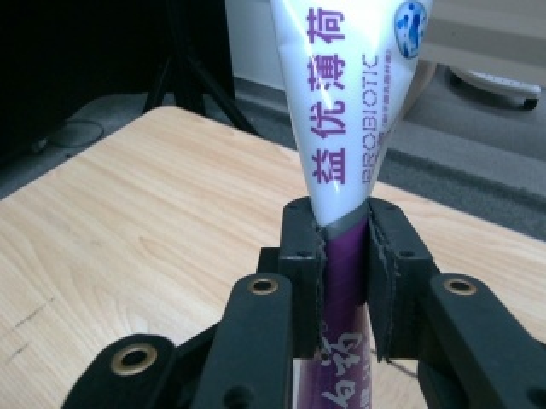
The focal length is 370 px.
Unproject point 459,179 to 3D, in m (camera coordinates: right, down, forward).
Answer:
(0.661, -0.088, 1.256)

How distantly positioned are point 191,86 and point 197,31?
193 mm

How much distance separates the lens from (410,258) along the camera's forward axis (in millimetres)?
72

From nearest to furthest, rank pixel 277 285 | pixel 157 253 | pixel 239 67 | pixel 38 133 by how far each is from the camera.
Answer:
1. pixel 277 285
2. pixel 157 253
3. pixel 38 133
4. pixel 239 67

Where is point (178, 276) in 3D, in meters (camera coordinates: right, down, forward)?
(-0.077, 0.060, 0.315)

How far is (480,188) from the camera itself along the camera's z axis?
4.008 feet

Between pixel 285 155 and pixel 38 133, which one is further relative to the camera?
pixel 38 133

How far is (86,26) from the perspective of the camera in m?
1.287

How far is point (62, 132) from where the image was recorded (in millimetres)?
1559

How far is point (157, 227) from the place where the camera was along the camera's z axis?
1.168ft

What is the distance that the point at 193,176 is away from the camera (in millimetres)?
406

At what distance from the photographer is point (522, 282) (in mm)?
287

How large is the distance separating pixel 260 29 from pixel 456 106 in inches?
35.36

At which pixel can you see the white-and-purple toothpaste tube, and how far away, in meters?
[347,103], 0.080 meters

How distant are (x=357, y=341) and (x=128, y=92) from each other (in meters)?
1.639

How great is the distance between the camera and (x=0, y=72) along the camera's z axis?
1.186m

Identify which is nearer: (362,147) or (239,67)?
(362,147)

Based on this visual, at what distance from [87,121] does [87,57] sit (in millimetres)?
330
